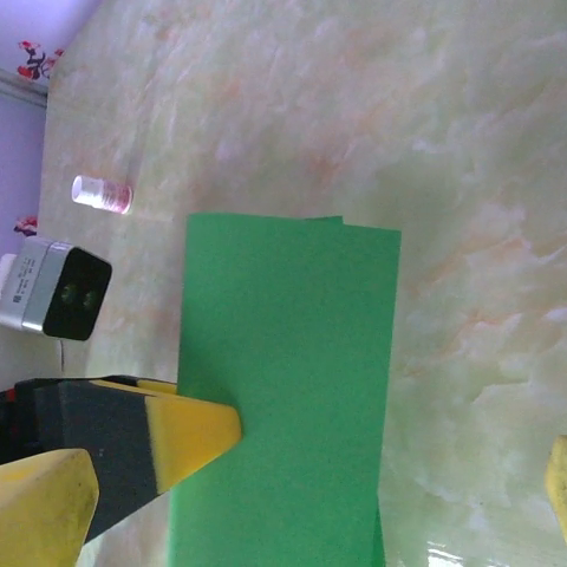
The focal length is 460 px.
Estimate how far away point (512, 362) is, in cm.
19.8
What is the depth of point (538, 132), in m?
0.201
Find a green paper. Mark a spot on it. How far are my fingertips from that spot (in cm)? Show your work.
Where the fingertips would meet: at (319, 464), depth ~ 9.3 cm
Green paper: at (287, 310), depth ~ 19.7 cm
Forward = object depth - fingertip depth = 19.7 - 9.3 = 10.4 cm
Right of the fingertips ~ -1.1 cm
Down from the fingertips ~ -2.5 cm
Distance = sqrt(forward**2 + right**2 + down**2) = sqrt(10.4**2 + (-1.1)**2 + (-2.5)**2) = 10.8 cm
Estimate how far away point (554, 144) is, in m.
0.195
